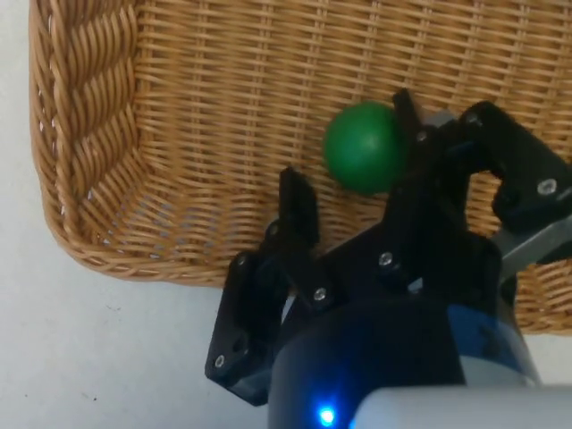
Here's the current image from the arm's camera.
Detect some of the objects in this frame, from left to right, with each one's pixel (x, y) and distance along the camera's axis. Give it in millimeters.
- brown wicker basket: [164, 131]; 282 mm
- green ball: [365, 148]; 243 mm

